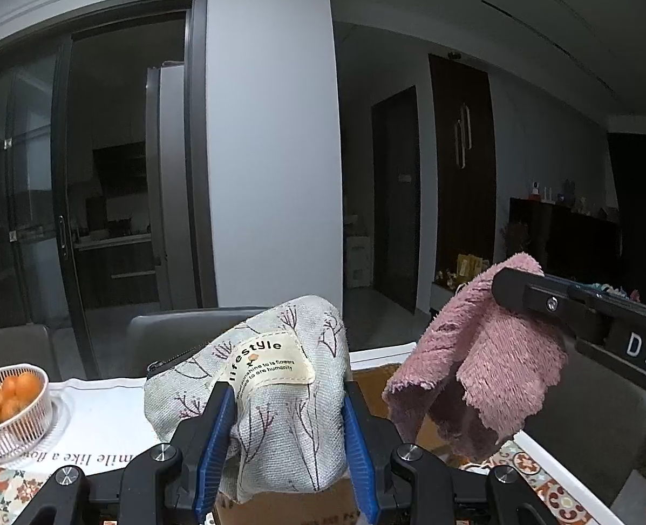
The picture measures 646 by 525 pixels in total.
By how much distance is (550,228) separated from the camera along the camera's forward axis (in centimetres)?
273.6

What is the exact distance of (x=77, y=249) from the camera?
278.2cm

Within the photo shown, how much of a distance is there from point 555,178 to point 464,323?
3779 mm

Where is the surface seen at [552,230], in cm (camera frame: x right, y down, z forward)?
(231.7, -39.9, 275.0)

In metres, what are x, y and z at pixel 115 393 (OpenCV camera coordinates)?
(-0.408, 0.250, 0.523)

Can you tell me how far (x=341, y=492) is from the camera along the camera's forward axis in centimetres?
21.2

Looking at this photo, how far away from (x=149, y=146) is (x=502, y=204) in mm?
2803

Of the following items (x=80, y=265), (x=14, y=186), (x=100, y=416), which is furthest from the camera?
(x=80, y=265)

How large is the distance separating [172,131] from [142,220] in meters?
2.203

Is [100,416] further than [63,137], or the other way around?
[63,137]

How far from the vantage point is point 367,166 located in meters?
3.745

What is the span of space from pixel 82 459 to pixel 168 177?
1.350 metres

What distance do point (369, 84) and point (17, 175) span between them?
3.419m

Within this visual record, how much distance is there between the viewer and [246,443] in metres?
0.099

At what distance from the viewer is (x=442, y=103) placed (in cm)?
238.2

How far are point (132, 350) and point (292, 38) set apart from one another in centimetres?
145.1

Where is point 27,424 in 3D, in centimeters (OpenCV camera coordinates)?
(-47.1, 24.5, 32.4)

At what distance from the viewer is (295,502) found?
0.200 m

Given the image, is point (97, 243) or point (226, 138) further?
point (97, 243)

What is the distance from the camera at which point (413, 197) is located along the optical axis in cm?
295.0

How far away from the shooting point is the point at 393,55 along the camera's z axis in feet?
8.560

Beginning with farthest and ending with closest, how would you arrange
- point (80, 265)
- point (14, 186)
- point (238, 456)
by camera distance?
point (80, 265) > point (14, 186) > point (238, 456)

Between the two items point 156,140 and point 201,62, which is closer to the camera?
point 201,62
